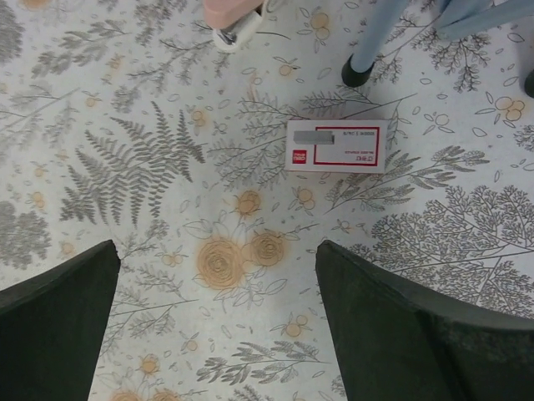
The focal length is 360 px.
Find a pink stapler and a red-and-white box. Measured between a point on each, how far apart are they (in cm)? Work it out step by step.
Pink stapler: pixel (235, 17), depth ~ 25.0 cm
Red-and-white box: pixel (330, 145), depth ~ 25.5 cm
Gap across the image ~ 11.2 cm
Depth gap = 25.5 - 25.0 = 0.5 cm
Straight-line distance = sqrt(gap across the image**2 + depth gap**2) = sqrt(11.2**2 + 0.5**2) = 11.2 cm
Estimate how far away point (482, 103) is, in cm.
24.0
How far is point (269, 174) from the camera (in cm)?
28.5
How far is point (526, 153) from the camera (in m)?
0.234
